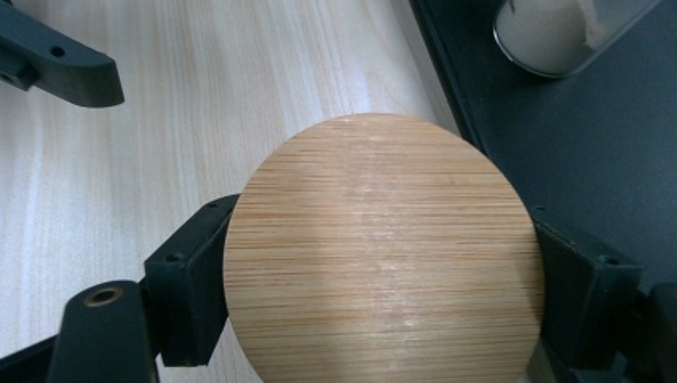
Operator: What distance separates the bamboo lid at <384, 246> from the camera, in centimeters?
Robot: 7.4
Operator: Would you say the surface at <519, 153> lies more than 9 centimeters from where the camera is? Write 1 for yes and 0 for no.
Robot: 1
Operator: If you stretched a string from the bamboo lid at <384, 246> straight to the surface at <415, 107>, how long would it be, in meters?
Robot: 0.185
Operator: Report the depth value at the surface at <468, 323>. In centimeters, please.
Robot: 7.4
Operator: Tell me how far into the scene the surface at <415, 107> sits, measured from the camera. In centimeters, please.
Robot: 24.0
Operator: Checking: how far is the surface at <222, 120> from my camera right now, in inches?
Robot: 8.9
